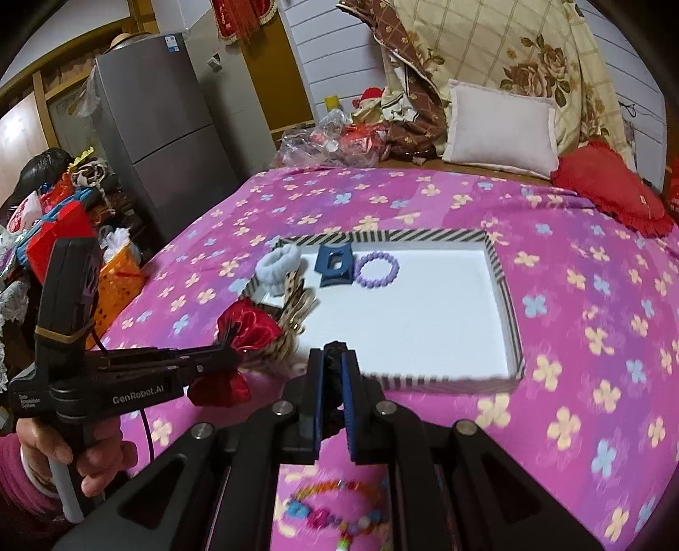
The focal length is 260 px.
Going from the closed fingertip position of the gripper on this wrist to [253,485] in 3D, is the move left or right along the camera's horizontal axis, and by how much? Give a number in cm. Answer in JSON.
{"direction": "left", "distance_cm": 1.9}

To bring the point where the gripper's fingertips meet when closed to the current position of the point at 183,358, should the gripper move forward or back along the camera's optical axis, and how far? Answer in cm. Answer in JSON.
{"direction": "forward", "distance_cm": 3.1}

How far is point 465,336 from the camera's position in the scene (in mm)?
247

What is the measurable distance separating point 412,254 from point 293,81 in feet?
4.063

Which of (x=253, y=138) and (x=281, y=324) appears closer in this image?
(x=281, y=324)

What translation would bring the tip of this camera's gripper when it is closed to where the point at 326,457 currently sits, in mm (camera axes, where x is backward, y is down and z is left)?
(-68, 113, 2)

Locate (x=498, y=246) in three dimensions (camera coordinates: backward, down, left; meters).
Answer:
(-0.333, -0.067, -0.262)

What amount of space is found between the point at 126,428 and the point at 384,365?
1.231ft

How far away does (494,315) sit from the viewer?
25.2 centimetres

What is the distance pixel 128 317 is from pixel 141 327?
0.097 m

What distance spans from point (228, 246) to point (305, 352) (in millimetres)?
379

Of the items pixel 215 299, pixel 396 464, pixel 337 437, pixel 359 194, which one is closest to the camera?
pixel 396 464

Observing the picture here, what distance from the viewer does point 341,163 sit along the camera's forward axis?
2.755ft

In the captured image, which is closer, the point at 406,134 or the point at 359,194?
the point at 359,194

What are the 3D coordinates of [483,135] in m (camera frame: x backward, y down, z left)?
(-0.609, -0.494, -0.499)

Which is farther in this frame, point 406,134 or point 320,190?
point 406,134

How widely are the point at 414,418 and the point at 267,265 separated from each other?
1.044 feet

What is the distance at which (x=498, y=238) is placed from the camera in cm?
34.6

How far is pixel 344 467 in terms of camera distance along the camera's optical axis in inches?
7.35

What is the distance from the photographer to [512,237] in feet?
1.112

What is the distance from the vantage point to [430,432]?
0.228 feet

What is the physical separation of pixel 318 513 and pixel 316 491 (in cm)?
2.1

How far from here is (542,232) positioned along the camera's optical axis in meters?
0.326

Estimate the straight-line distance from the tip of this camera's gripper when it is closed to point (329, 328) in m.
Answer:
0.179

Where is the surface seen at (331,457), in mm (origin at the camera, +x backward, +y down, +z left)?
(-197, 149, -3)

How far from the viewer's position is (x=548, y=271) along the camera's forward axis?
0.268m

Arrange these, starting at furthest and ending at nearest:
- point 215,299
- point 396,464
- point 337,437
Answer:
point 215,299
point 337,437
point 396,464
